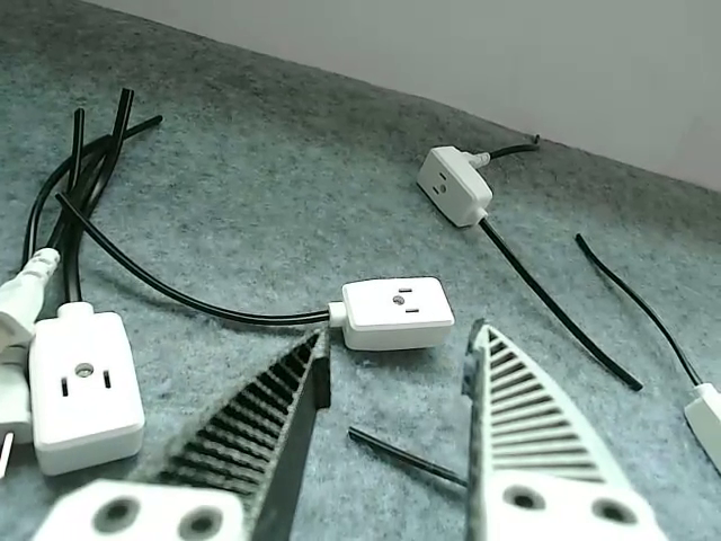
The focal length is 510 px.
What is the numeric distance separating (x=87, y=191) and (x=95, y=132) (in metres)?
0.054

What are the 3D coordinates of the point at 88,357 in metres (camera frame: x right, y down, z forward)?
(-0.088, 0.028, 0.166)

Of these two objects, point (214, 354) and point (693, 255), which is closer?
point (214, 354)

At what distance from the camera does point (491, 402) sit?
8.9cm

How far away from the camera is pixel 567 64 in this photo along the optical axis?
41.9cm

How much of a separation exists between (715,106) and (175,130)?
0.462 metres

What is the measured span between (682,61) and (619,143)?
0.272 ft

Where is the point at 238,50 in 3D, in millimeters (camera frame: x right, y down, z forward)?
(-91, -165, 382)

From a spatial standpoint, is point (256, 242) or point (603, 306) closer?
point (256, 242)

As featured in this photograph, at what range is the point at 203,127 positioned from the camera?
30.3cm

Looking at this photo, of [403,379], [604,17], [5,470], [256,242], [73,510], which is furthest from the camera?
[604,17]

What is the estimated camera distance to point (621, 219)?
0.409 metres

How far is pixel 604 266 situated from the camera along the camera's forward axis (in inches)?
13.54

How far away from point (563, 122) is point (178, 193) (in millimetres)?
352

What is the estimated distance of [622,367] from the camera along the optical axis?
11.20 inches

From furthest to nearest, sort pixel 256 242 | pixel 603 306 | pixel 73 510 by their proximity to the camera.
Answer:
pixel 603 306, pixel 256 242, pixel 73 510

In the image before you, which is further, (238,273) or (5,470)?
(238,273)

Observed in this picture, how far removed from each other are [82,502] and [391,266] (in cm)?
21.5

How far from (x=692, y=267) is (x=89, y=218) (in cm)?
41.6

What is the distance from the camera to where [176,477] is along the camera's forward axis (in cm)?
8.2

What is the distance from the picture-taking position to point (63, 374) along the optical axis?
6.28 inches

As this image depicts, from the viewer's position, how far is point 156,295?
213 millimetres

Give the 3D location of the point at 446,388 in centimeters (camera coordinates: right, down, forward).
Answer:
(4.0, 5.4, 23.2)
